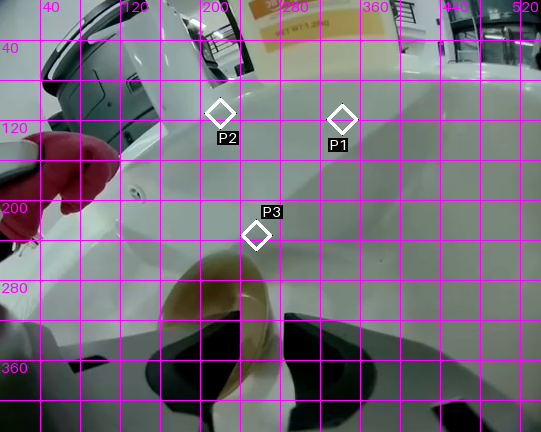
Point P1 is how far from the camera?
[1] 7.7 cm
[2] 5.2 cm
1
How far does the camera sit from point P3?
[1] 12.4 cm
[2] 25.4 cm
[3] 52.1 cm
1
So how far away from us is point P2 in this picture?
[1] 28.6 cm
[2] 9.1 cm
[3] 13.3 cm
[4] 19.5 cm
2
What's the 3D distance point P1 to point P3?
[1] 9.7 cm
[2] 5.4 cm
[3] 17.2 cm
1
